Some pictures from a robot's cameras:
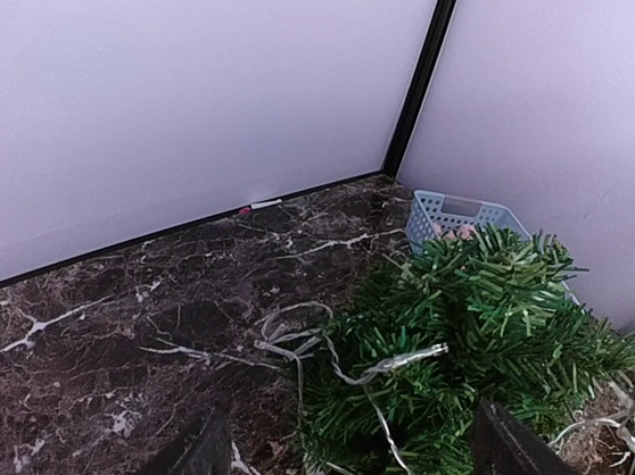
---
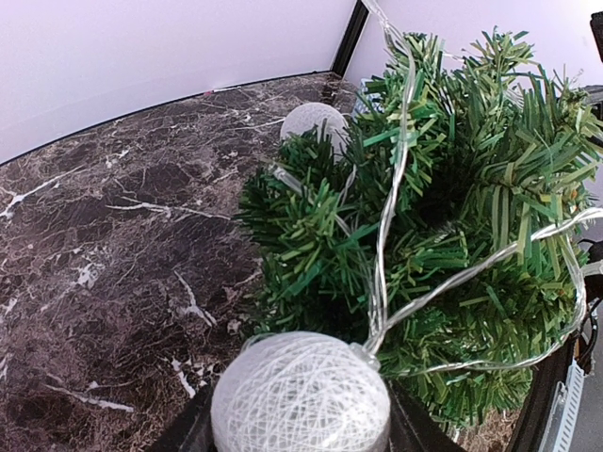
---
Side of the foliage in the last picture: right.
